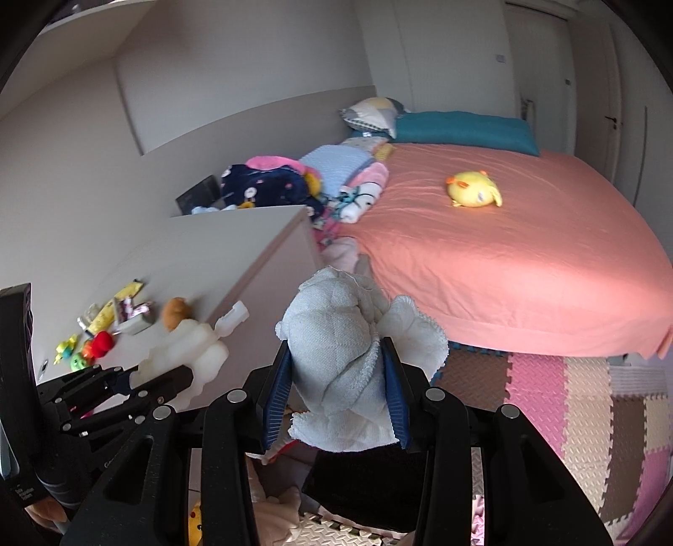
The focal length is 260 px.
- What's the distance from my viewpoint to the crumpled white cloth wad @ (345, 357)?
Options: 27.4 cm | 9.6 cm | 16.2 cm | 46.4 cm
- 9.6 cm
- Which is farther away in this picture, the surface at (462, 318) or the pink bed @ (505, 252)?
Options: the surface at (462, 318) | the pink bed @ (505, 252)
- the surface at (462, 318)
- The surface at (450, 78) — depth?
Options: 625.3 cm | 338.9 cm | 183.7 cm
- 183.7 cm
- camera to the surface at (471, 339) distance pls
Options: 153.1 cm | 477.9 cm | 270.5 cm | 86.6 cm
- 86.6 cm
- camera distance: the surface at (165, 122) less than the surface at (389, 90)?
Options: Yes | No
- Yes
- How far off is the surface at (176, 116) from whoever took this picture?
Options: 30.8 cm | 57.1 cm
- 57.1 cm
